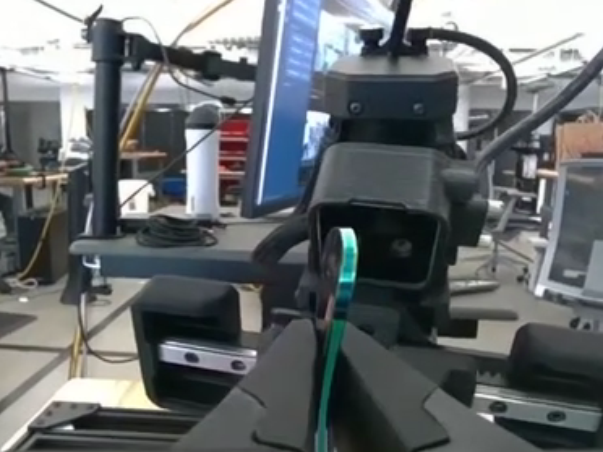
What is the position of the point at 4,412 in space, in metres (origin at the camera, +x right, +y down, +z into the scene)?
(-1.278, 0.800, 2.141)

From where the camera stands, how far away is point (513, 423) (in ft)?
0.634

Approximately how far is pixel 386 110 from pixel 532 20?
5.085 meters

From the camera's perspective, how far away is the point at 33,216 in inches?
150.59

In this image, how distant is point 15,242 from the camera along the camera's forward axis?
13.005ft

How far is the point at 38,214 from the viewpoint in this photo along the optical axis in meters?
3.845

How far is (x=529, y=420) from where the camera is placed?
0.190 m

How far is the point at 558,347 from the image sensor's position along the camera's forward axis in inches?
7.25

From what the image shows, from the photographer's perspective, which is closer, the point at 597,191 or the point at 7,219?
the point at 597,191

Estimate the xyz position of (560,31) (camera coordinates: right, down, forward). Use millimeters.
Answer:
(2173, -1634, 4593)

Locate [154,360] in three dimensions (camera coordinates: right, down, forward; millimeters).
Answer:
(-62, 56, 215)

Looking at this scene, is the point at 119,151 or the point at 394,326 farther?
the point at 119,151

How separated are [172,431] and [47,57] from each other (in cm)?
487.7

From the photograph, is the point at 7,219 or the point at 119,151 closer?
the point at 119,151

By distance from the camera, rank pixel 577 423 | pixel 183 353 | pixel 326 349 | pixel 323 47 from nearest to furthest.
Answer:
pixel 326 349 → pixel 577 423 → pixel 183 353 → pixel 323 47

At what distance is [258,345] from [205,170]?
984 mm

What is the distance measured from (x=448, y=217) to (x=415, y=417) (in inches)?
5.14

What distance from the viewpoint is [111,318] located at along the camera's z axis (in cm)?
330.7

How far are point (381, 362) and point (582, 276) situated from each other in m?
2.730

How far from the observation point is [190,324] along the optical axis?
0.689 ft

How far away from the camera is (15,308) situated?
3.422 meters

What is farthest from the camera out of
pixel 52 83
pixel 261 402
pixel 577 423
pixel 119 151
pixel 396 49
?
pixel 52 83

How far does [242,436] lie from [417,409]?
0.023 m
